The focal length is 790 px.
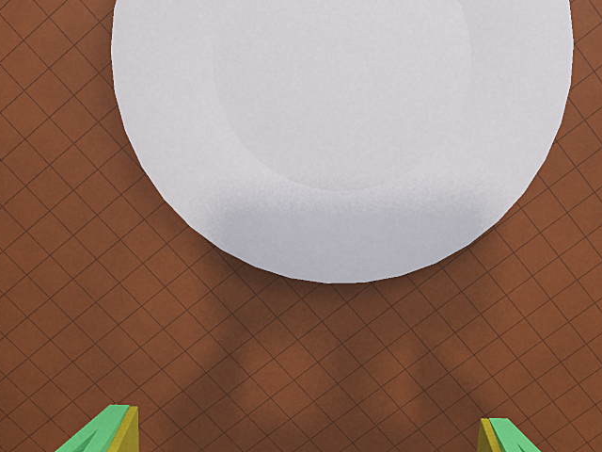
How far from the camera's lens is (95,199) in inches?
17.86

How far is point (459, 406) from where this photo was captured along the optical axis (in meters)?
0.486

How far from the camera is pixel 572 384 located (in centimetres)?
48.0

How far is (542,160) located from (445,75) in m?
0.070

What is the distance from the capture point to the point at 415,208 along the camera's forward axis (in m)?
0.440

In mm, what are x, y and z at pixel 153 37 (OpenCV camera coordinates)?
(-77, -98, 415)

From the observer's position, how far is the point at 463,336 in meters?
0.473

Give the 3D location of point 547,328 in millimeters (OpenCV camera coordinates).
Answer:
(148, 61, 470)

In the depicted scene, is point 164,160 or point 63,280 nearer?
point 164,160

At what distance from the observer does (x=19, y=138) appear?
445 millimetres

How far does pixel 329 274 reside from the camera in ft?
1.469

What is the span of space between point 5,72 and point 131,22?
79 millimetres

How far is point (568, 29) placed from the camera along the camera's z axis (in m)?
0.405

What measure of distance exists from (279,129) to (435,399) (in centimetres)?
19.3

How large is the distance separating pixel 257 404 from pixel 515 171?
210mm

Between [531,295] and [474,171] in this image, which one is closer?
[474,171]

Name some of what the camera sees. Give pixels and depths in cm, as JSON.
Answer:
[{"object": "plate", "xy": [341, 122], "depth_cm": 43.3}]
